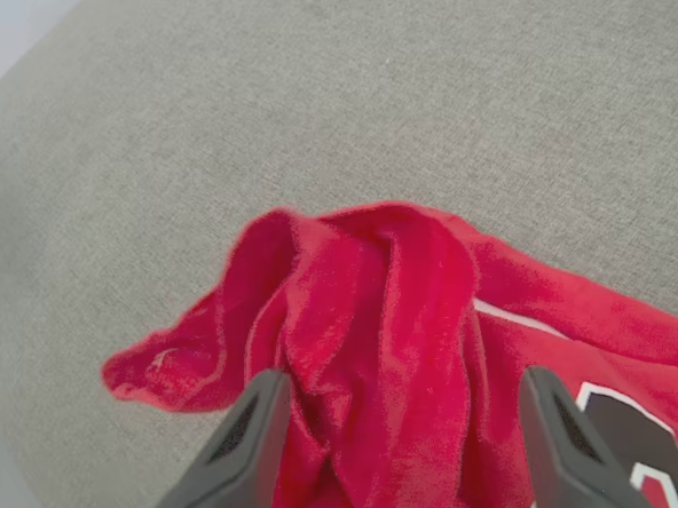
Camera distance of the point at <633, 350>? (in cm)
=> It's roughly 17.7 centimeters from the lens.
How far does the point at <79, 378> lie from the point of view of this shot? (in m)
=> Its depth is about 0.324 meters.
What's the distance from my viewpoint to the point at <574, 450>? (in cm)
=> 8.1 centimeters.
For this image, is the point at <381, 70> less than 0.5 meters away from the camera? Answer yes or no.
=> yes
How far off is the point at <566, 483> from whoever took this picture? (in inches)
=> It's about 3.0 inches away.
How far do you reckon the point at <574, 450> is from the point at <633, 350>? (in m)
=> Roughly 0.115 meters in a straight line.
